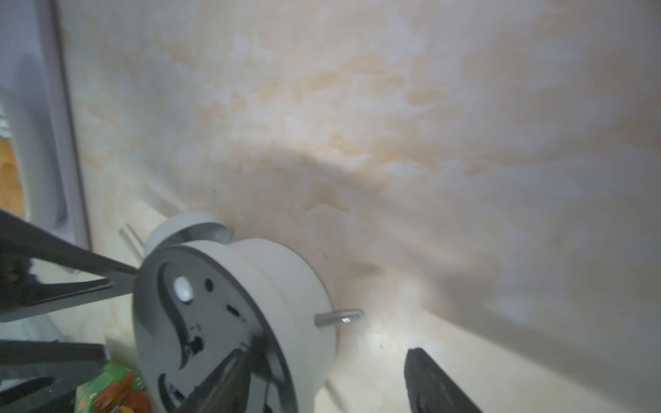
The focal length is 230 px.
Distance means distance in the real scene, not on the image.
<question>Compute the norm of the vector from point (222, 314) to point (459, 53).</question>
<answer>Around 0.137m.</answer>
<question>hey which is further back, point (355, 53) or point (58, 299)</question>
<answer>Point (58, 299).</answer>
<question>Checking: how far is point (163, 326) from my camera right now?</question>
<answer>Around 0.116m.</answer>
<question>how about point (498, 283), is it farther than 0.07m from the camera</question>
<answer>Yes.</answer>
